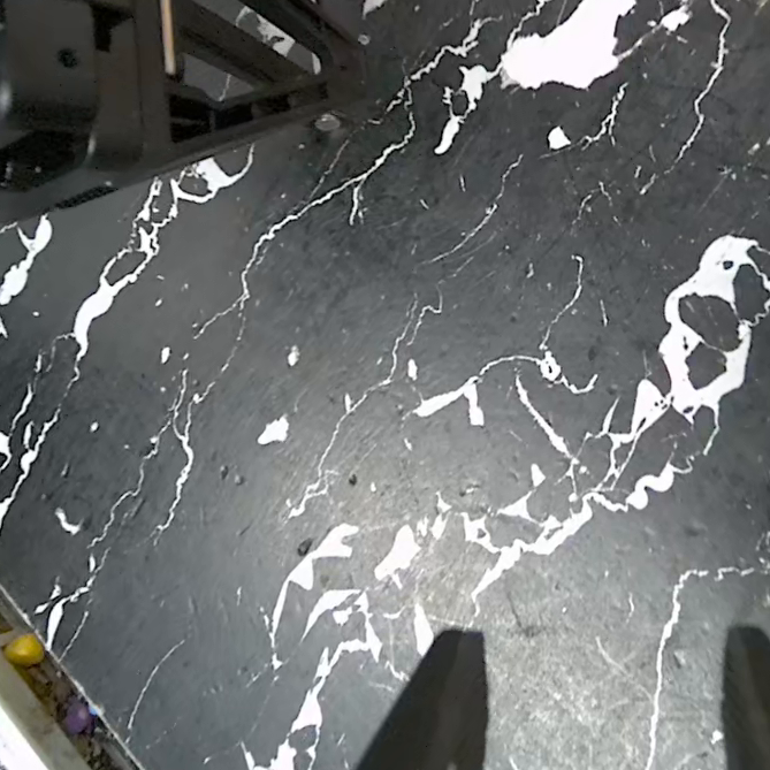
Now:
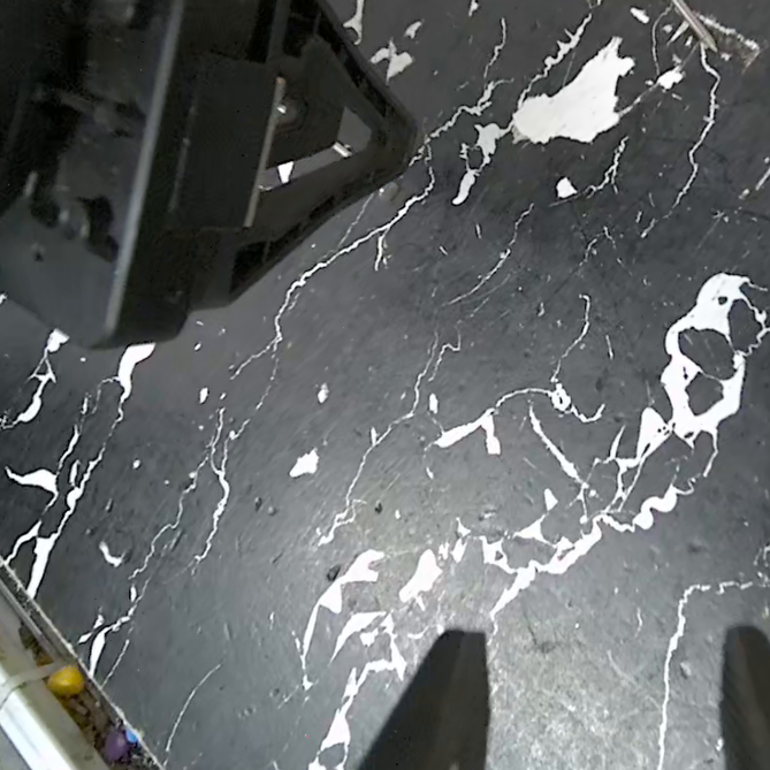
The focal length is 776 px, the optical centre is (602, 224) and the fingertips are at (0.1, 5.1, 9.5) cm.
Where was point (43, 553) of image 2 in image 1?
out of view
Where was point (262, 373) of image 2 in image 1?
[227, 332]
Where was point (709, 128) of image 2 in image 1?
[717, 75]
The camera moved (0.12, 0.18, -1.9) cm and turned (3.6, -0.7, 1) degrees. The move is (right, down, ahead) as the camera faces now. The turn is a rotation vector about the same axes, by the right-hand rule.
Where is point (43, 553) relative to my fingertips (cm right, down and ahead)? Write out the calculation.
Match in image 1: out of view, so can't triangulate
Depth ≈ 24.8 cm
Right of the camera ≈ -17.9 cm
Down from the camera ≈ 9.8 cm
Offset = (right, down, depth) − fingertips = (-17.9, 9.8, 24.8) − (0.1, 5.1, 9.5) = (-18.0, 4.7, 15.3) cm
Between the fingers? no
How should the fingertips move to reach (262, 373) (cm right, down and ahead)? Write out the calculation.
Match in image 1: (227, 332)
Lens distortion: small
With the camera's turn undone = (227, 332) rotated by (-3.6, 0.7, -1) degrees = (237, 388)
Parallax in x = 237 − 262 = -25 px
Pixels from centre = 237 − 602 = -365 px
Depth = (focal length × move right − pixels from centre × move ahead) / parallax = (776 × 0.12 − (-365) × (-1.9)) / (-25) = (93.12 − 693.5) / (-25) = -600.38 / (-25) = 24.0 cm
Right of the camera ≈ -10.5 cm
Down from the camera ≈ 4.3 cm
Offset = (right, down, depth) − fingertips = (-10.5, 4.3, 24.0) − (0.1, 5.1, 9.5) = (-10.6, -0.8, 14.5) cm
Between the fingers? no
